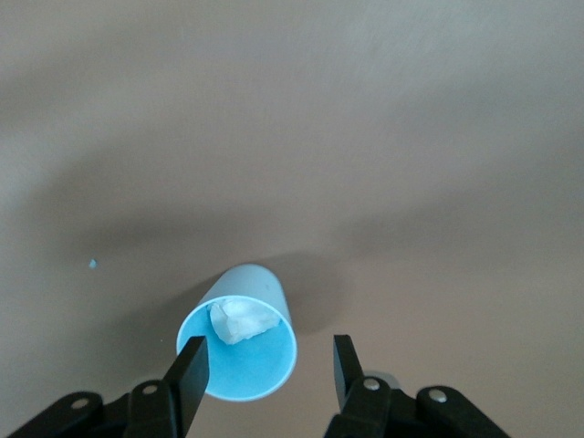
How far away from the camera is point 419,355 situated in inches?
11.89

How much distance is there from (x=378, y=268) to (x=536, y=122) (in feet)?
0.52

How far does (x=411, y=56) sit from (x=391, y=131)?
0.05 metres

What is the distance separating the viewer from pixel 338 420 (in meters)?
0.09

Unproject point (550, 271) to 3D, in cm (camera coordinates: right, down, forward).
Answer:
(20.9, 4.2, 28.5)

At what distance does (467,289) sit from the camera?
288mm

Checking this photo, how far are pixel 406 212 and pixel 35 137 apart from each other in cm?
28.1

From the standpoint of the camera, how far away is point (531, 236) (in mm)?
277

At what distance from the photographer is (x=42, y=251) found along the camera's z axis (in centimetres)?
27.4

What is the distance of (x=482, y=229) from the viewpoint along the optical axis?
0.905ft

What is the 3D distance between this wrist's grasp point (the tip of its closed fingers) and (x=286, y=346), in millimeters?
65

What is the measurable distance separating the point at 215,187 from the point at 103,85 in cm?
10.5

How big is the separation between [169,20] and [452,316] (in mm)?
311

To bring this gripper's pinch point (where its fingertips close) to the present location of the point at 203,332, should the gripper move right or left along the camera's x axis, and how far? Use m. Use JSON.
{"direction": "left", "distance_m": 0.050}

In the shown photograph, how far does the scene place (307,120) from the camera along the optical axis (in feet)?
0.84

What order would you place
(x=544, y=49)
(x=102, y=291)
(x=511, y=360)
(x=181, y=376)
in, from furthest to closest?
(x=511, y=360) > (x=102, y=291) > (x=544, y=49) > (x=181, y=376)

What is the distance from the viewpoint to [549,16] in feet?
0.79

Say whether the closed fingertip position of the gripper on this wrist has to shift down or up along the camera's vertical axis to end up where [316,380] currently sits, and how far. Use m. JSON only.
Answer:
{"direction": "down", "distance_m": 0.080}

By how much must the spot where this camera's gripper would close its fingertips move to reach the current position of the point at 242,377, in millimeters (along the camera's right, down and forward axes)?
(-22, 39, 58)

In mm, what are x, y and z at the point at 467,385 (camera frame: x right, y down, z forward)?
(154, 146, 310)

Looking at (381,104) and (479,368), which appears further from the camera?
(479,368)

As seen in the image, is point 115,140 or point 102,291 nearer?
point 115,140

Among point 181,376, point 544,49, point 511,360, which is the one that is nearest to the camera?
point 181,376

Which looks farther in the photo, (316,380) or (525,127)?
(316,380)

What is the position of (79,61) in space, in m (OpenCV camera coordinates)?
(-0.149, -0.111, 0.244)

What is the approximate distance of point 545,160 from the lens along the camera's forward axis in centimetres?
26.3

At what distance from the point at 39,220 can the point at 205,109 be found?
6.10 inches
